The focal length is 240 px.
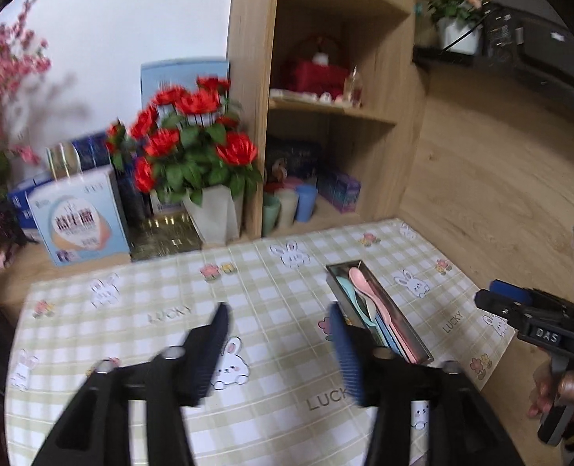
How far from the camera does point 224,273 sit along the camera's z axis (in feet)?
1.708

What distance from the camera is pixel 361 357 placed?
7.5cm

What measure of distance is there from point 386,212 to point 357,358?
815 mm

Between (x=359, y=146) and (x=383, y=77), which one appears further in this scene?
(x=359, y=146)

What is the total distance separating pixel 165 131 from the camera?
366 millimetres

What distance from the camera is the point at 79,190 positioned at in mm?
424

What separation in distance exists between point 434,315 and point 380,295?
0.531ft

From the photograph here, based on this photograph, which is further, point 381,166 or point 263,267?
point 381,166

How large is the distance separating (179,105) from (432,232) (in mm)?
797

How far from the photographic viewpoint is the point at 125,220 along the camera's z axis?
1.920ft

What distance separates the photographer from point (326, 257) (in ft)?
1.989

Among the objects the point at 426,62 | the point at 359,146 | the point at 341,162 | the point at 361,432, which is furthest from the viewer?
the point at 341,162

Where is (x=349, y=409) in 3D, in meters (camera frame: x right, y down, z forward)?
(0.099, 0.269, 0.290)

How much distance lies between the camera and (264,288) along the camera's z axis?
0.495 metres

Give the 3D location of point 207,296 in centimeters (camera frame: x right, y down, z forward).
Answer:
(-16.1, 12.8, 45.9)

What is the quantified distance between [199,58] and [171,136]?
1.567 ft

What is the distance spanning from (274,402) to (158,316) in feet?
0.880

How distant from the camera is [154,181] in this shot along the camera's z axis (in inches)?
16.80

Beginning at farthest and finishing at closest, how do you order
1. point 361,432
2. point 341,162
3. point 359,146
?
point 341,162 → point 359,146 → point 361,432

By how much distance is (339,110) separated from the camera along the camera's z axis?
50.1cm

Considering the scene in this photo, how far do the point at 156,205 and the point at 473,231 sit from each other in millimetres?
1011

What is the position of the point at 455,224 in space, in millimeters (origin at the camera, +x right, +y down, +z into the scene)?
(526, -34, 620)

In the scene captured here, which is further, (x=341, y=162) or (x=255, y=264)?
(x=341, y=162)
